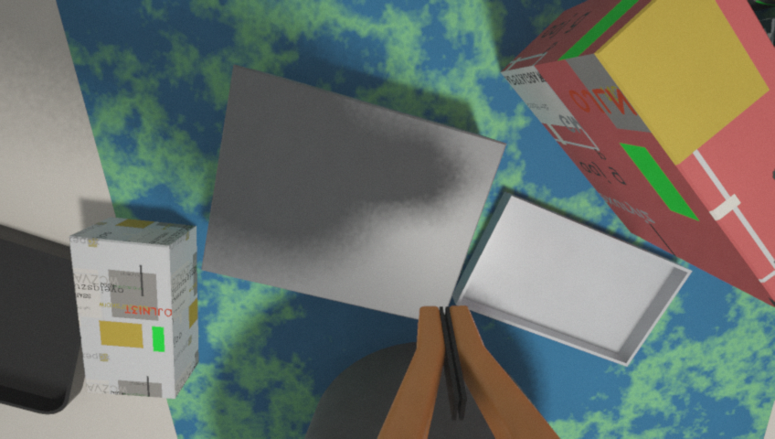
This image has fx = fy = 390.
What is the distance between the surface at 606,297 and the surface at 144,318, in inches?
~10.7 inches
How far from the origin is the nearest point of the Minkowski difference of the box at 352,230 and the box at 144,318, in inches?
~0.8 inches
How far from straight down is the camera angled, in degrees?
~17 deg
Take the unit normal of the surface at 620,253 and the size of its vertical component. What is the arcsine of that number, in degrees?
~90 deg
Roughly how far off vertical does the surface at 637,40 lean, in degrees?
~90 deg
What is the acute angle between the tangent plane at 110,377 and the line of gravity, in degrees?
~90 deg
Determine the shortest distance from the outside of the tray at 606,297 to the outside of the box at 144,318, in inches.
~6.1 inches
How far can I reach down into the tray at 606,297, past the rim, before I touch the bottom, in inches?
~0.4 inches
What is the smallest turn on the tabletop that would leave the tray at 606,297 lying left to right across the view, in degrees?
~22 deg
